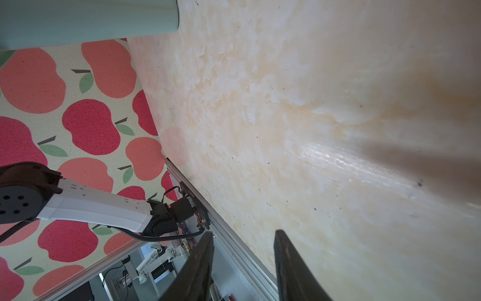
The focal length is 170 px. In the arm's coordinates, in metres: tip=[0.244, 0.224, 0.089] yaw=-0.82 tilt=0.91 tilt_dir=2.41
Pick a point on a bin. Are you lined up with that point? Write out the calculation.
Bin: at (78, 23)
Where the gripper would land if lowered straight down: (316, 178)
Gap right in the picture ≈ -0.218 m
Gap up in the picture ≈ 0.102 m
Picture right, in the arm's axes = (cos(yaw), sin(yaw)) = (cos(-0.82), sin(-0.82)) = (0.682, -0.731)
Picture up, in the arm's axes = (-sin(yaw), cos(yaw)) = (0.731, 0.682)
Move = gap right · picture right + gap up · picture up = -0.218 · (0.682, -0.731) + 0.102 · (0.731, 0.682) = (-0.074, 0.229) m
New position = tip + move = (0.244, 0.224) + (-0.074, 0.229) = (0.170, 0.453) m
Distance to move = √((-0.074)² + 0.229²) = 0.241 m
Lined up (within 0.02 m)? 0.241 ≥ 0.02, so no
